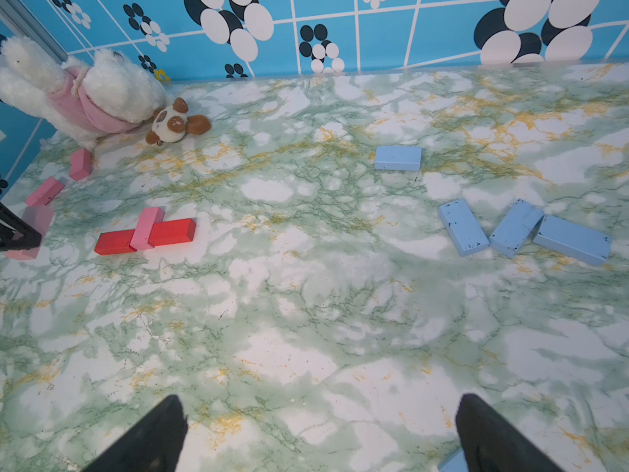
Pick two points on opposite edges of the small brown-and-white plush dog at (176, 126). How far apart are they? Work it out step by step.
True size ≈ 5.9 cm
Edges: (170, 105), (180, 139)
Apparent size = √((180 − 170)² + (139 − 105)²) = 35 px
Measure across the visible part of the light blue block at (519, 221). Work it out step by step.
True size ≈ 6.5 cm
Edges: (498, 251), (531, 205)
Apparent size = √((531 − 498)² + (251 − 205)²) = 57 px
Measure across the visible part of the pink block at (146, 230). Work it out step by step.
True size ≈ 6.5 cm
Edges: (140, 249), (155, 207)
Apparent size = √((155 − 140)² + (249 − 207)²) = 45 px
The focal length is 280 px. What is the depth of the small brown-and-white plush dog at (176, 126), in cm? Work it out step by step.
Depth = focal length × true size / apparent size = 280 × 5.9 / 35 = 47.2 cm
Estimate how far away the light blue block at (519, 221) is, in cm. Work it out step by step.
Depth = focal length × true size / apparent size = 280 × 6.5 / 57 = 31.9 cm
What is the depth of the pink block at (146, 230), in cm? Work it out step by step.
Depth = focal length × true size / apparent size = 280 × 6.5 / 45 = 40.4 cm
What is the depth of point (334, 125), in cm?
45.5
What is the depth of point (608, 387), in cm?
24.5
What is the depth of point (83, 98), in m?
0.46
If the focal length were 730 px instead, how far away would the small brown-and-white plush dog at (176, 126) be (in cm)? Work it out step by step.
Depth = focal length × true size / apparent size = 730 × 5.9 / 35 = 123.1 cm
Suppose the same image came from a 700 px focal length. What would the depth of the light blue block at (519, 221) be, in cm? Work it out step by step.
Depth = focal length × true size / apparent size = 700 × 6.5 / 57 = 79.8 cm
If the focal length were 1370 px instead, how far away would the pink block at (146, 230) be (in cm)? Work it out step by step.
Depth = focal length × true size / apparent size = 1370 × 6.5 / 45 = 197.9 cm
